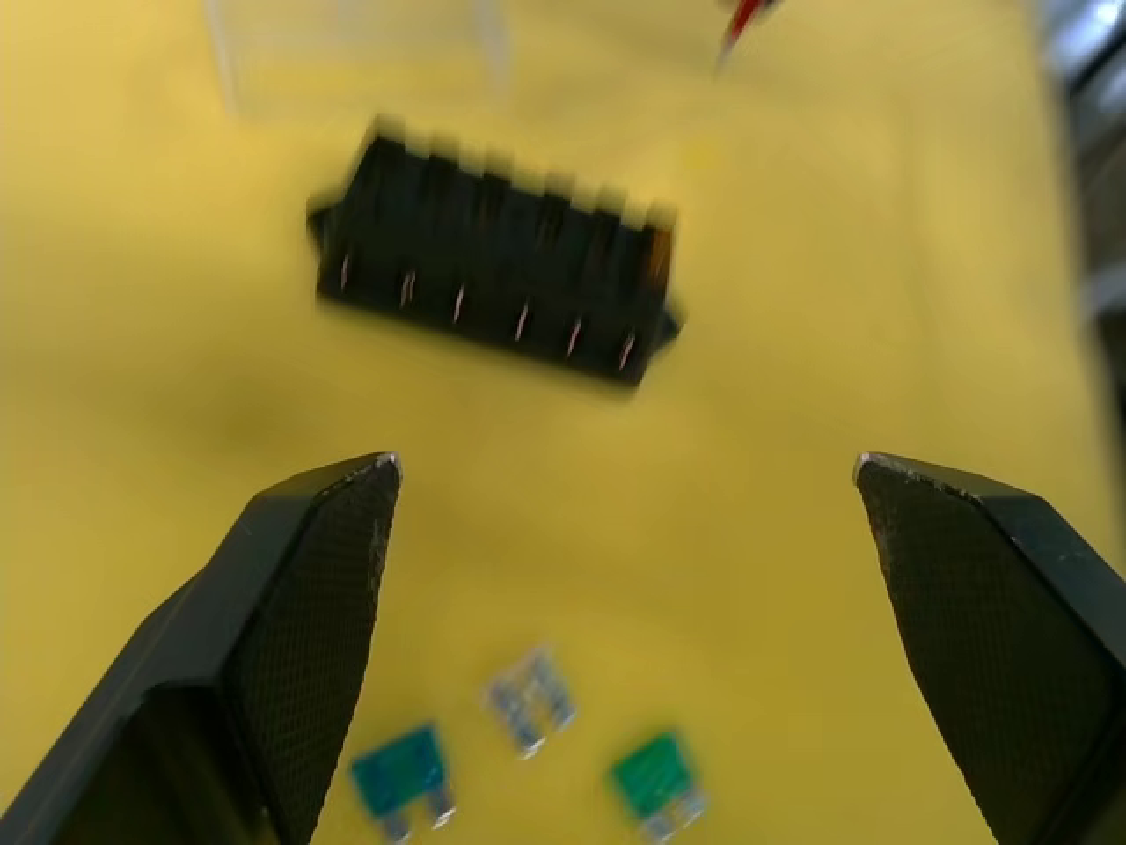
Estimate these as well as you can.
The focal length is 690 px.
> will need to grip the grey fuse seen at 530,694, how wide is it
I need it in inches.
About 0.6 in, judging by the image.
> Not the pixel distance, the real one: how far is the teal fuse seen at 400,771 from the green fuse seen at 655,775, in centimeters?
Estimated: 5.5 cm.
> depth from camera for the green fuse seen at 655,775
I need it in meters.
Roughly 0.150 m.
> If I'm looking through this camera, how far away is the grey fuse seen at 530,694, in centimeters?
15.2 cm or so.
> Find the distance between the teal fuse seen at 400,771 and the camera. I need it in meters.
It's 0.139 m away.
